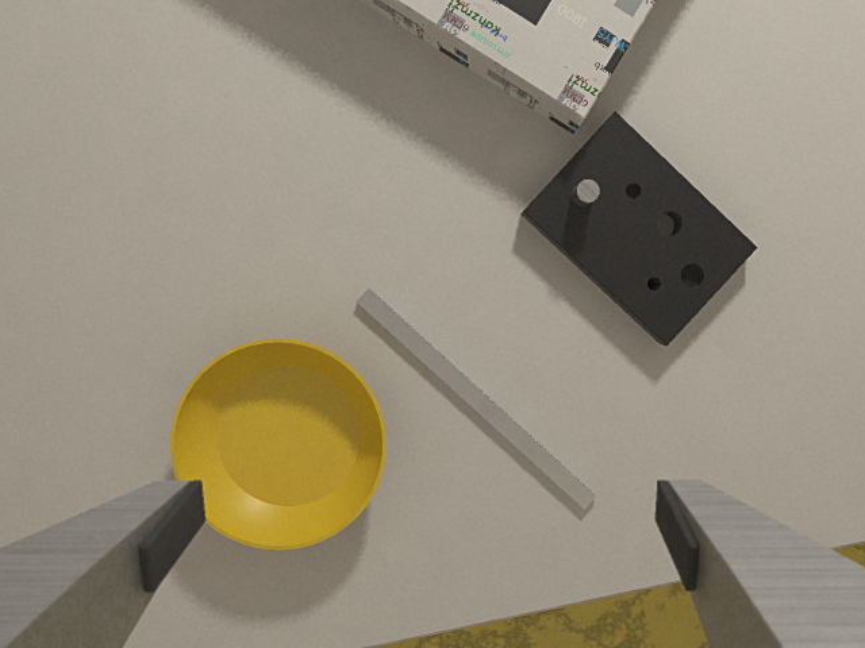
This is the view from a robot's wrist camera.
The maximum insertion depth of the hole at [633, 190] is 0.4 centimetres.
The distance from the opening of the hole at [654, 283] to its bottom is 1.0 centimetres.
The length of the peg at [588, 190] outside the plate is 1.6 centimetres.
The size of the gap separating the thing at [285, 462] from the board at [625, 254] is 10.1 centimetres.
